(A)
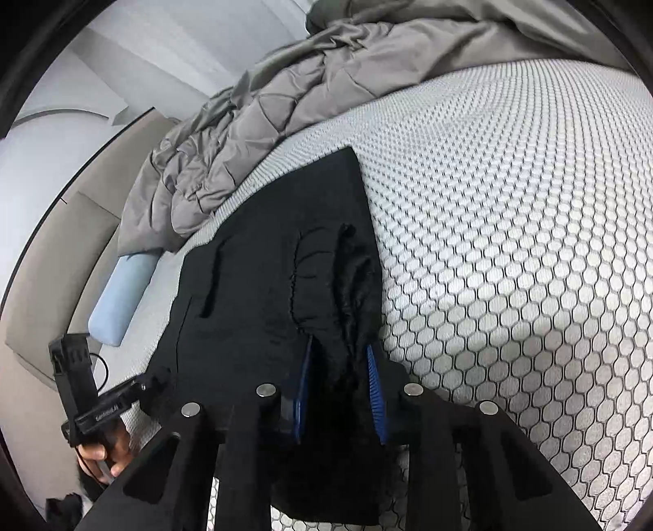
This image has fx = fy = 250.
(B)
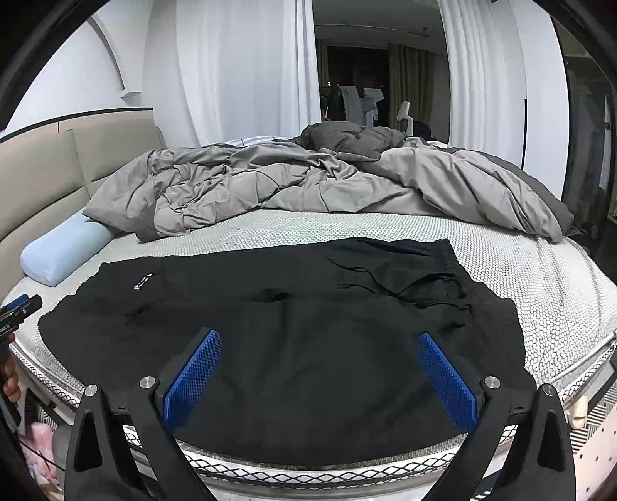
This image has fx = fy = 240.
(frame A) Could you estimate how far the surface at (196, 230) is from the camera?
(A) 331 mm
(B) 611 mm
(B) 611 mm
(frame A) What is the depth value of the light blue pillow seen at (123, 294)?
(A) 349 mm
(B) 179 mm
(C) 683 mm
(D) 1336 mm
(C) 683 mm
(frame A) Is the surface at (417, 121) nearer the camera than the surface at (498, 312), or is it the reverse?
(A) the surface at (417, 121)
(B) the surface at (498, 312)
(B) the surface at (498, 312)
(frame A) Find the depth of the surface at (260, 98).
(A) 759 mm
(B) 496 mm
(B) 496 mm
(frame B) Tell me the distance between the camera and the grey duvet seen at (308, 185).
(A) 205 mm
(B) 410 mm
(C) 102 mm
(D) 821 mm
(D) 821 mm
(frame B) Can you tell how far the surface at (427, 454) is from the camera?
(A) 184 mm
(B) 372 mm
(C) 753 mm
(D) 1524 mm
(A) 184 mm
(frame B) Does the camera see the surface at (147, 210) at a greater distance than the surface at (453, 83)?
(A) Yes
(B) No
(B) No
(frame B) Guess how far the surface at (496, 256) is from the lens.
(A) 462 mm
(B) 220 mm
(A) 462 mm
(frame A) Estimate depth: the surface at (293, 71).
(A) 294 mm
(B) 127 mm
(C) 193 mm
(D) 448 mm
(D) 448 mm
